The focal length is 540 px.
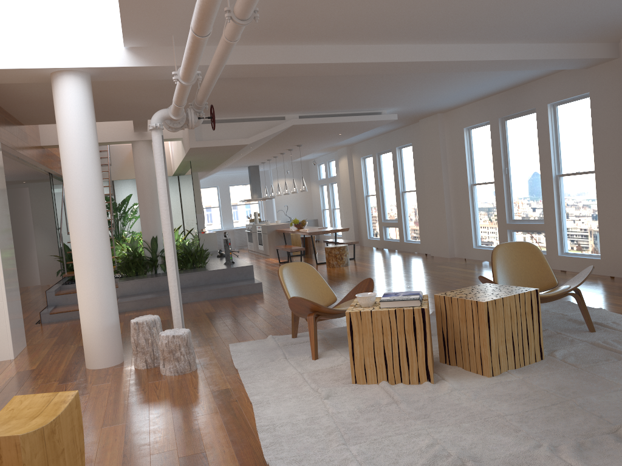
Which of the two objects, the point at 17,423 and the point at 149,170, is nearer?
the point at 17,423

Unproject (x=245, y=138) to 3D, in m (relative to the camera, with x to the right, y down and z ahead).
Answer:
(-0.99, -1.44, 8.19)

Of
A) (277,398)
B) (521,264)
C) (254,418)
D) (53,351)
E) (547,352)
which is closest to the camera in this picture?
(254,418)

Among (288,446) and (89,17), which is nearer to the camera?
(288,446)

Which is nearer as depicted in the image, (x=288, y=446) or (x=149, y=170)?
(x=288, y=446)

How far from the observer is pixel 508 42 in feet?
19.1

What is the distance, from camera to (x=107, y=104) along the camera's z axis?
652 centimetres

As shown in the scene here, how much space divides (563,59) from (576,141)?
1.52 metres

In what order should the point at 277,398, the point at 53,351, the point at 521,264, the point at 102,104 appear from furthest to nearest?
1. the point at 102,104
2. the point at 53,351
3. the point at 521,264
4. the point at 277,398

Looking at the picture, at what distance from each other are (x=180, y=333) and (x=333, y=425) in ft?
5.93

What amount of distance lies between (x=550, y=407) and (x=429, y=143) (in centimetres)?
790

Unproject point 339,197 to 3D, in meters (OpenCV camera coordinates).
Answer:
(0.83, -1.04, 15.81)

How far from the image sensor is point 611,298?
5.58m

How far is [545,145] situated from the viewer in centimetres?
762

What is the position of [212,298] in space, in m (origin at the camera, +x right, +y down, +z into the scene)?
(-1.46, 0.97, 8.01)

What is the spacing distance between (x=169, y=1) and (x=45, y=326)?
5.04 m

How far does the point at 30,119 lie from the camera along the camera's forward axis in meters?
6.97

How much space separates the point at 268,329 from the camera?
566 cm

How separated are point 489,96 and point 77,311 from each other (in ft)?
23.1

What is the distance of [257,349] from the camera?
485cm

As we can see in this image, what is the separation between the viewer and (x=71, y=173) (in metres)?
4.68

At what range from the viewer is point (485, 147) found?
29.9ft

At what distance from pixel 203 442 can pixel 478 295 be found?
2.07 m
